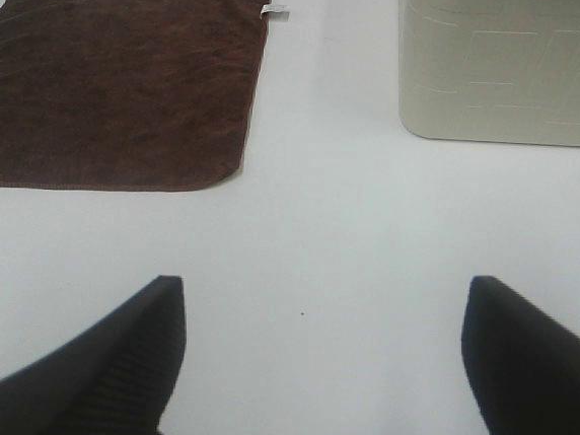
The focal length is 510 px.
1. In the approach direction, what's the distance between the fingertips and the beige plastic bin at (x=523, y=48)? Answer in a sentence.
Moving straight along its axis, the tool tip reaches the level of the beige plastic bin at (x=523, y=48) after 24.3 cm.
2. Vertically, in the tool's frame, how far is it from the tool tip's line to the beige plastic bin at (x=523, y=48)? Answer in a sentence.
The up/down offset of the beige plastic bin at (x=523, y=48) from the tool axis, in the gripper frame, is 3.5 cm up.
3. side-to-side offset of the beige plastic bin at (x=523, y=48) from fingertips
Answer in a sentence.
I need to move sideways to line up with the beige plastic bin at (x=523, y=48), and the move is 13.6 cm right.
